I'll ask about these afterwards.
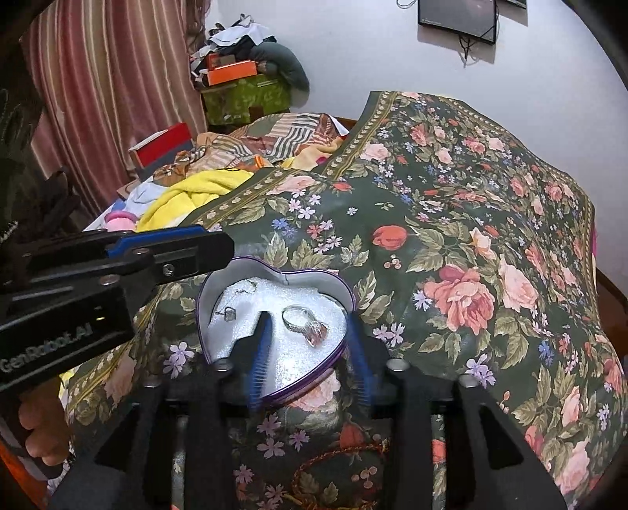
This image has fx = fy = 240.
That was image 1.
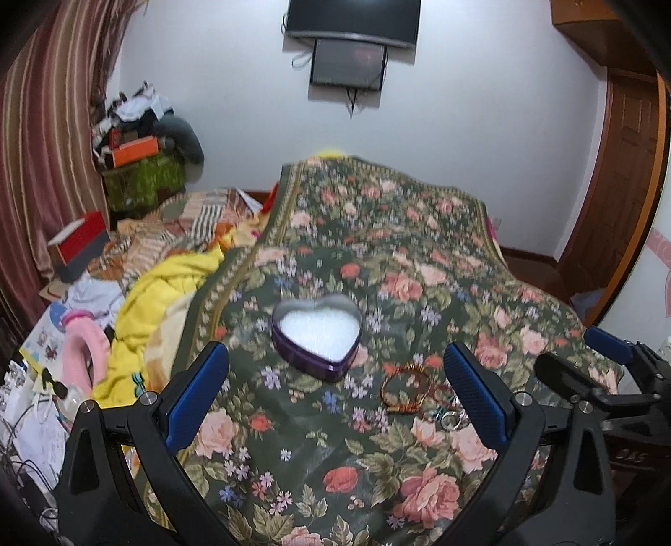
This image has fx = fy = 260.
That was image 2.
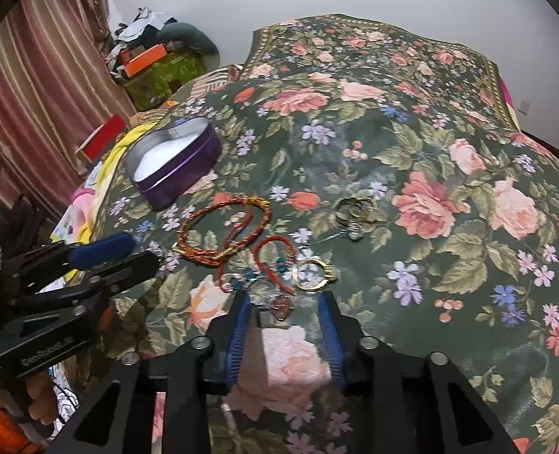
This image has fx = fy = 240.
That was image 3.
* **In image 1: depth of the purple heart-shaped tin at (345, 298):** 146 mm
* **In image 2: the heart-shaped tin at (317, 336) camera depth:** 258 mm
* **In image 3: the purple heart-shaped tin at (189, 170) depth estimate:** 192 mm
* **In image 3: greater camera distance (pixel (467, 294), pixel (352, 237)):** pixel (352, 237)
